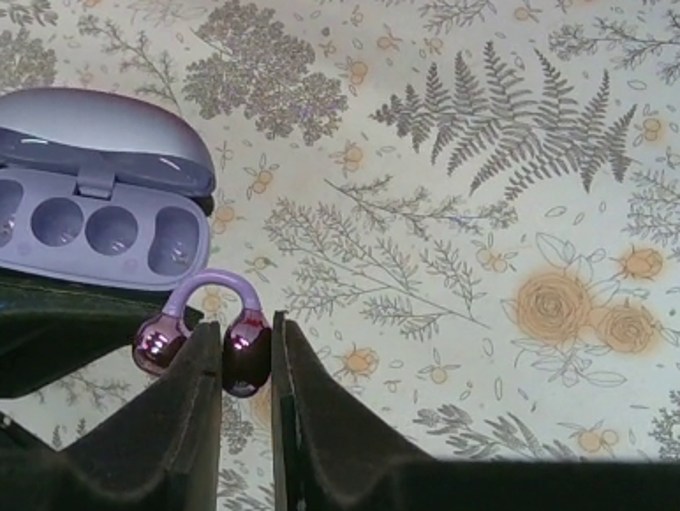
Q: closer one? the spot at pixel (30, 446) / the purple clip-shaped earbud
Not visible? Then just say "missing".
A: purple clip-shaped earbud
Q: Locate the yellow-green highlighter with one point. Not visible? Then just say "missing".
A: missing
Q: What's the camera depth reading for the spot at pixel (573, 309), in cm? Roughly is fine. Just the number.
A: 42
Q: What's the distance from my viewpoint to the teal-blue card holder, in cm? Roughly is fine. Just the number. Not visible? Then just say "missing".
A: missing
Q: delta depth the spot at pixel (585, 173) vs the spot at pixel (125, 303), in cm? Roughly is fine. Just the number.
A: 26
